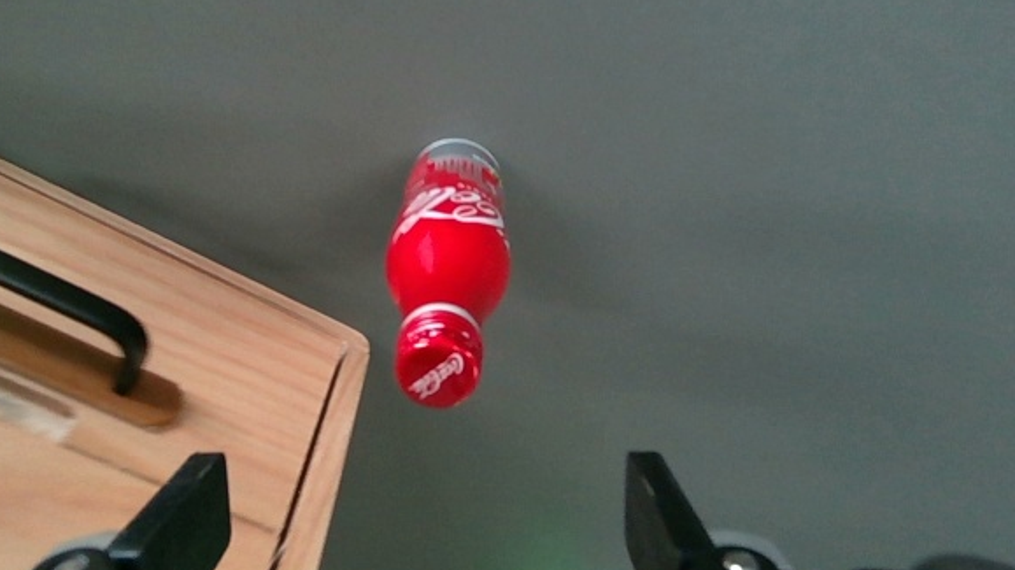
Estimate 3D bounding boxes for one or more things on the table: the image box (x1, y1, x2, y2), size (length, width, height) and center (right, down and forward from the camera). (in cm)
1. red coca-cola bottle: [386, 139, 510, 407]; [4.7, 3.8, 18.8]; [-2.4, -2.3, 29.3] cm

